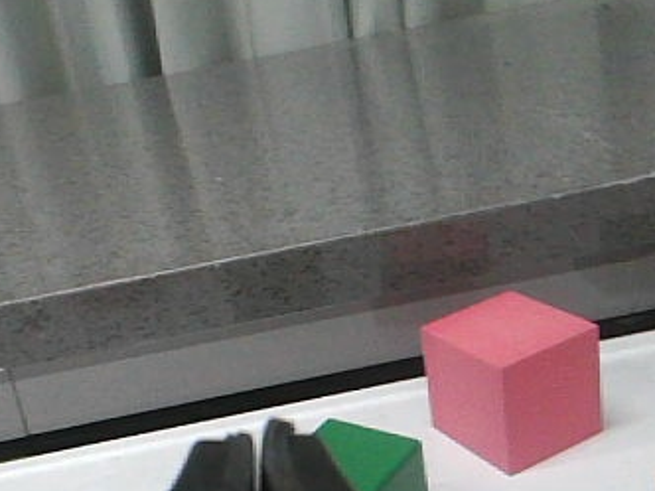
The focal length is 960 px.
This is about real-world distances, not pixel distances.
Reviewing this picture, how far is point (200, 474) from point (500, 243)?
0.45m

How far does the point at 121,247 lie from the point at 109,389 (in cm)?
8.3

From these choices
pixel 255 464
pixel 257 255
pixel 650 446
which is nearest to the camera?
pixel 255 464

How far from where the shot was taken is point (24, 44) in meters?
1.09

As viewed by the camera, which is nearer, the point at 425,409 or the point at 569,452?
the point at 569,452

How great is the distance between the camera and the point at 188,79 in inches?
41.54

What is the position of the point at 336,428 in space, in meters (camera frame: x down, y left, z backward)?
(0.083, -0.004, -0.436)

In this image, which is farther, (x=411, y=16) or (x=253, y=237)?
(x=411, y=16)

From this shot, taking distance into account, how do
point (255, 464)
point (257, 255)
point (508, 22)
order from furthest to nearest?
point (508, 22) → point (257, 255) → point (255, 464)

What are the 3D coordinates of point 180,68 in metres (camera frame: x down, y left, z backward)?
(-0.206, 0.171, -1.119)

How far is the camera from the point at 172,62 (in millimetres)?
1114

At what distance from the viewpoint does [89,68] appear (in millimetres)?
1119

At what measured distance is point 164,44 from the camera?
43.61 inches

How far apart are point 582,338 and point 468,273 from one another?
0.09 meters

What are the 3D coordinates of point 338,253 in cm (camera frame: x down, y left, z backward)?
(0.4, -0.6, -53.0)

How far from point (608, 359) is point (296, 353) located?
0.18m

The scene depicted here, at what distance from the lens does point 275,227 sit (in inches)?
21.87

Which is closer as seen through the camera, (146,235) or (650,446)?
(650,446)

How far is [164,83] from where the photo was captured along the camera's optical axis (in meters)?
1.05

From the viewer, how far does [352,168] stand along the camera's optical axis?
0.64 metres

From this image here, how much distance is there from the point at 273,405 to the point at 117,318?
11.0 centimetres

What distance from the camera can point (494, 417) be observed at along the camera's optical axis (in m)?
0.47

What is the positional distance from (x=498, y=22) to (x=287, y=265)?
2.126 ft
